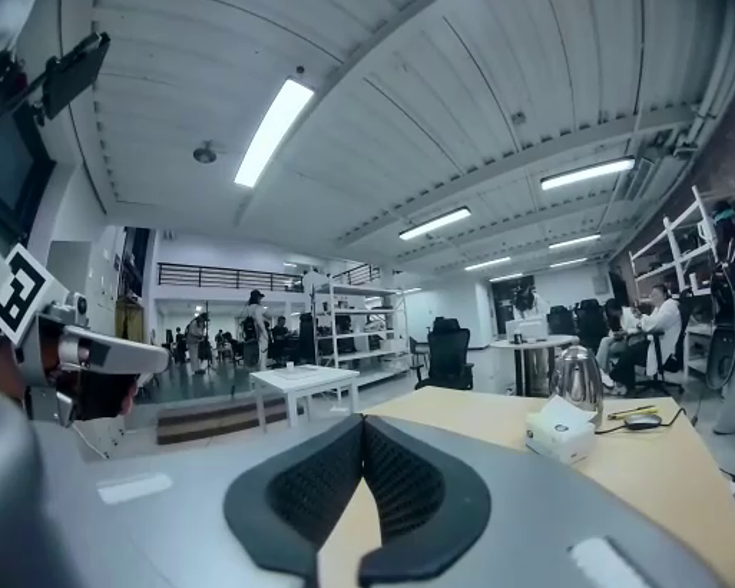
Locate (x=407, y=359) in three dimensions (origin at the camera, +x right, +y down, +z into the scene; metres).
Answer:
(0.807, 1.302, 4.176)

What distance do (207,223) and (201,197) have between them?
2.228 feet

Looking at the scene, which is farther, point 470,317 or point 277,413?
point 470,317

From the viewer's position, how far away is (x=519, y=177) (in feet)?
7.943

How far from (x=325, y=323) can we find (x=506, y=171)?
11.888 feet

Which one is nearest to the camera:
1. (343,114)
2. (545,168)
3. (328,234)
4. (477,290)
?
(343,114)

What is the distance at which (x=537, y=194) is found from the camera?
109.06 inches

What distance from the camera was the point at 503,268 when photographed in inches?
191.37

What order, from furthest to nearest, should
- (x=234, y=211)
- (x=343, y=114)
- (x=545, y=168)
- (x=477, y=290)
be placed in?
1. (x=477, y=290)
2. (x=234, y=211)
3. (x=545, y=168)
4. (x=343, y=114)

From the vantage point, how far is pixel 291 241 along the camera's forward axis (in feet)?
12.008

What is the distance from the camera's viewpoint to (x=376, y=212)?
333.2 cm

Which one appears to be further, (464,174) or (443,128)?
(464,174)

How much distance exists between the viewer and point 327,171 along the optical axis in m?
2.322

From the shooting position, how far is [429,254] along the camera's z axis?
15.808 feet

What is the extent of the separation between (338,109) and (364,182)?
1084mm

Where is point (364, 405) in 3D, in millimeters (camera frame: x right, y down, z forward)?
(-41, 1584, 2859)

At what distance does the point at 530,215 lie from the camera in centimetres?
337.3

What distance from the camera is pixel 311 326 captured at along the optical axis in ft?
12.909

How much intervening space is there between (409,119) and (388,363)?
3.768 meters

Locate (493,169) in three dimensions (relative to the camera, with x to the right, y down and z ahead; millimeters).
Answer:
(1478, -1485, 2190)

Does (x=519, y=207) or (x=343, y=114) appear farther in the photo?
(x=519, y=207)

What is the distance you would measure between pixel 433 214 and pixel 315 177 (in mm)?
2009

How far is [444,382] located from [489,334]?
351.1cm
